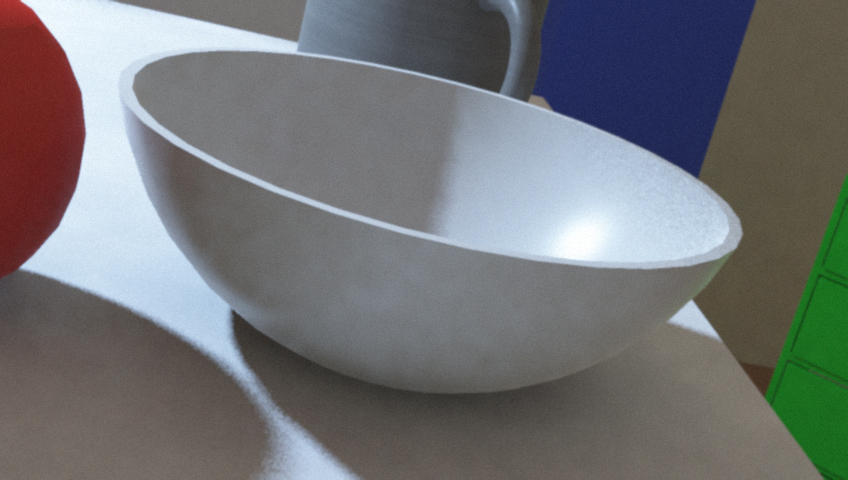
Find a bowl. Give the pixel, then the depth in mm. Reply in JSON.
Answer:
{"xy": [424, 182], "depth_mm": 350}

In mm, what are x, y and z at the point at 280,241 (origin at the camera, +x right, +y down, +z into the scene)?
(-26, 0, 231)

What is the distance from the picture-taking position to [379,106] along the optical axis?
35.1 centimetres

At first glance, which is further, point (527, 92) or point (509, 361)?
point (527, 92)

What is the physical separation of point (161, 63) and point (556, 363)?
119mm

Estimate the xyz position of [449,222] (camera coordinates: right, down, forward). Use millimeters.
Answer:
(7, -5, 345)

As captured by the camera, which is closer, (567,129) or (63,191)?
(63,191)

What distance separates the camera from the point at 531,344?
0.242 metres

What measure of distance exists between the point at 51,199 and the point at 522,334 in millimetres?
94

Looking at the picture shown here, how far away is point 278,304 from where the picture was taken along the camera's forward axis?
0.245 metres

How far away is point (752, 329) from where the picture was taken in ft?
9.827

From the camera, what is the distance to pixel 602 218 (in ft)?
1.087

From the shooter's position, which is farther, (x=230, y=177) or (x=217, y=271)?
(x=217, y=271)

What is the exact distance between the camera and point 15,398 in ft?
0.761

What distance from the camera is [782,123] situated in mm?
2822

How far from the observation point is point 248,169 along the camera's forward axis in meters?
0.327

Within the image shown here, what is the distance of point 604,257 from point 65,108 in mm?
143

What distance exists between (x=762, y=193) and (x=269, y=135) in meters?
2.669
